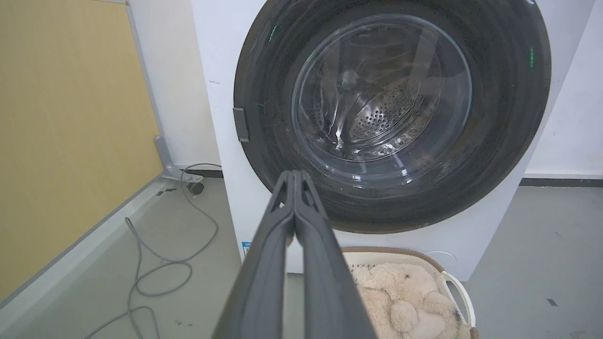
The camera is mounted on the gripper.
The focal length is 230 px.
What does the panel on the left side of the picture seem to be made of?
It seems to be made of light-coloured wood or a wood-look board.

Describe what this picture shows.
A gripper's dark fingers point toward a white front-loading washing machine with a round dark-rimmed door, with a basket of fluffy beige material in front of it and a grey cable on the grey floor to the left.

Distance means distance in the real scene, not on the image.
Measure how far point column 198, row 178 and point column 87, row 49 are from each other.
61 centimetres

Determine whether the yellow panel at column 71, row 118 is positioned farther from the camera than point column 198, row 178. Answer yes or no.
No

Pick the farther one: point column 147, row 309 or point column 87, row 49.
Point column 87, row 49

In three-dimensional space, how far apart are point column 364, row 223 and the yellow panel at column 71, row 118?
89 centimetres

